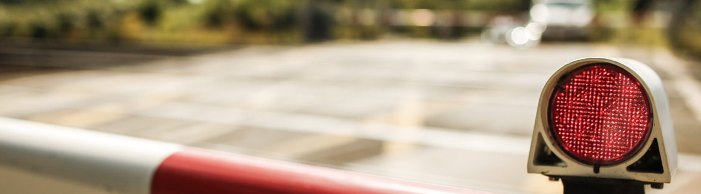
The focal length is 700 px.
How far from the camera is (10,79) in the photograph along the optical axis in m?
11.3

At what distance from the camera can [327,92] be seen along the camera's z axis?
1005 centimetres

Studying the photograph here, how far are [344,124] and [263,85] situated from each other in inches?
151

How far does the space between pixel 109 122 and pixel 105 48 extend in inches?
610

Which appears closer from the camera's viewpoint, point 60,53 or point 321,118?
point 321,118

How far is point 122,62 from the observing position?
14955 mm

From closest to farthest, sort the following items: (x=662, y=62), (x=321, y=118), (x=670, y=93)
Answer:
(x=321, y=118) → (x=670, y=93) → (x=662, y=62)

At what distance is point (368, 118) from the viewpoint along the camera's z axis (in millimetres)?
7655

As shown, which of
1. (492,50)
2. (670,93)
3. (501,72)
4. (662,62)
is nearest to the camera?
(670,93)

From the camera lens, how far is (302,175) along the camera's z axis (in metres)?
1.11

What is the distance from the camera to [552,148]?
88 cm

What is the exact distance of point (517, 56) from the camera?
17.8 metres

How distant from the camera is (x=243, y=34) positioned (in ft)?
94.4

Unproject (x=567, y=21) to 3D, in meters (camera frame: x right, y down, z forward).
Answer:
(7.84, -2.73, 25.15)

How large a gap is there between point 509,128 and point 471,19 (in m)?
28.3

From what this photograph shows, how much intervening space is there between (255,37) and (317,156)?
75.0 feet

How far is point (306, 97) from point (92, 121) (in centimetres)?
306

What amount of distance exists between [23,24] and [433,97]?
25910 millimetres

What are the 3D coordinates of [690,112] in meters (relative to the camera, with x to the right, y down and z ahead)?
(3.91, 0.18, 7.91)

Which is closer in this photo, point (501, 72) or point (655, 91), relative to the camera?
point (655, 91)

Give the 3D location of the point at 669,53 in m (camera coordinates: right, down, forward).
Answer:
(9.02, -1.23, 19.47)

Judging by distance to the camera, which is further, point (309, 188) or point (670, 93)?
point (670, 93)

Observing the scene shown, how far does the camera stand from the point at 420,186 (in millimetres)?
1027
